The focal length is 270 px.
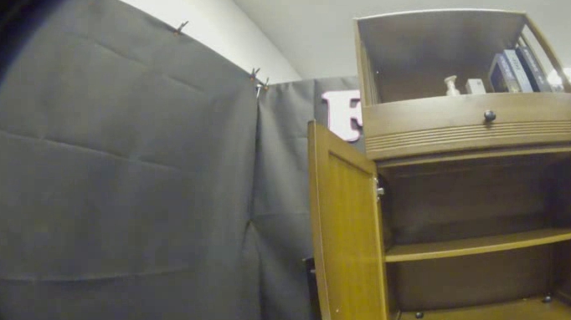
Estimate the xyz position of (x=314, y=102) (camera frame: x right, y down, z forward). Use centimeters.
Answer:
(12.4, -31.3, 125.4)

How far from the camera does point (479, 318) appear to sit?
460 millimetres

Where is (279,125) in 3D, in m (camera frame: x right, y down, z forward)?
(-0.034, -0.179, 1.233)

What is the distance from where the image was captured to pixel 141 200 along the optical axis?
2.422ft

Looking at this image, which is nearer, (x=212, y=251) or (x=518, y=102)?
(x=518, y=102)

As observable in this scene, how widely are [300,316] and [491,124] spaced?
1079 millimetres

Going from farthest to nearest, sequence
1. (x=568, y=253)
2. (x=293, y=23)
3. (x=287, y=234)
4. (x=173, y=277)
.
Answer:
(x=293, y=23) → (x=287, y=234) → (x=173, y=277) → (x=568, y=253)

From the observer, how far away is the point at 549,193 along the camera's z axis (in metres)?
0.538

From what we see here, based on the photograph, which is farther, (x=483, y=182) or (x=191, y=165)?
(x=191, y=165)

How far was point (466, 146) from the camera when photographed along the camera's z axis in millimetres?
468

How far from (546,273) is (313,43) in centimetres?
237.0

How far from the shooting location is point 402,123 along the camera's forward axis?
546 millimetres

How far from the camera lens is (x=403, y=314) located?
63.0 centimetres

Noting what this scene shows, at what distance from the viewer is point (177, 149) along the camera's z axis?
90.1 cm

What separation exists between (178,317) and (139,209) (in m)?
0.403

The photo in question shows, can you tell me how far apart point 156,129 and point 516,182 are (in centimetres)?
119.5

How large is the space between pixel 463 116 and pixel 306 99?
85.8cm

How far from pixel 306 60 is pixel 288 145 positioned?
1.497 metres

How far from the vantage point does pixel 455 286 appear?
0.608m

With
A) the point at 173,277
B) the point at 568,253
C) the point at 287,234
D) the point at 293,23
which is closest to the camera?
the point at 568,253

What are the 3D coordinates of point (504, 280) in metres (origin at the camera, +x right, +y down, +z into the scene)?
(0.659, 0.414, 0.539)

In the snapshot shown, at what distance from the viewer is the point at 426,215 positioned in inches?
28.12
